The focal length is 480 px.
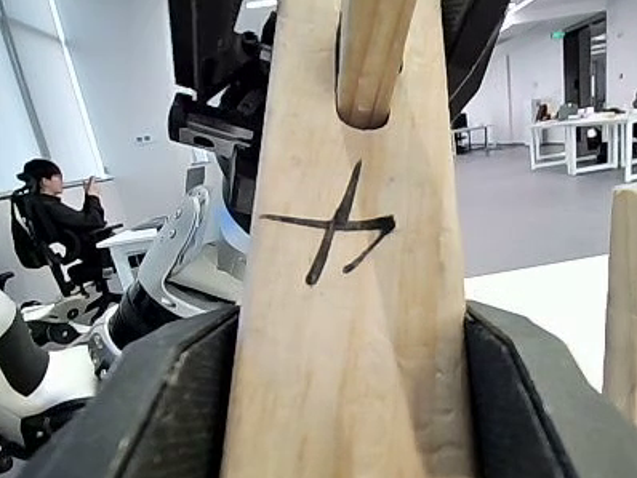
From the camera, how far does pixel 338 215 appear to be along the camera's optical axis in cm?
9.6

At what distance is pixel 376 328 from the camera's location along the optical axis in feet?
0.29

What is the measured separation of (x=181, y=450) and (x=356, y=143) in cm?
6.6

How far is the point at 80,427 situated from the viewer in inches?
2.47

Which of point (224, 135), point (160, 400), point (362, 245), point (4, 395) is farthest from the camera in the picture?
point (4, 395)

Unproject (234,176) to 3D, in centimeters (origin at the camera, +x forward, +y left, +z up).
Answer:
(20.2, 3.4, 2.5)

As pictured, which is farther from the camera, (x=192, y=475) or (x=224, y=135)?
(x=224, y=135)

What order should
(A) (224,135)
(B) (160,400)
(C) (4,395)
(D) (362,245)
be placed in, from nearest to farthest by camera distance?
(B) (160,400), (D) (362,245), (A) (224,135), (C) (4,395)

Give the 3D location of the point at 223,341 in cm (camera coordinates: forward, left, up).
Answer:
(9.2, 1.8, -2.0)

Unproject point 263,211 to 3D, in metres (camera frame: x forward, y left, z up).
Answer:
(0.098, 0.011, 0.005)

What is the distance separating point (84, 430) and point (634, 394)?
0.17m

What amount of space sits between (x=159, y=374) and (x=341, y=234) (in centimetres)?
4.2

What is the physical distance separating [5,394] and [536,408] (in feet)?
1.20

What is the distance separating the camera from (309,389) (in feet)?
0.27

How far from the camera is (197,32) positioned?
16.1cm

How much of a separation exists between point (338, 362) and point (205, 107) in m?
0.14

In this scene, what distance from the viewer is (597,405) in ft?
0.20

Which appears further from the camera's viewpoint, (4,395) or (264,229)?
(4,395)

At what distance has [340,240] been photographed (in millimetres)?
94

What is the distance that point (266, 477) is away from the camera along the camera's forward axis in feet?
0.25

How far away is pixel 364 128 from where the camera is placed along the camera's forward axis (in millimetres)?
104

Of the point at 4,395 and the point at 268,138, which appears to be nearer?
the point at 268,138

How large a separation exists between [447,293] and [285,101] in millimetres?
52
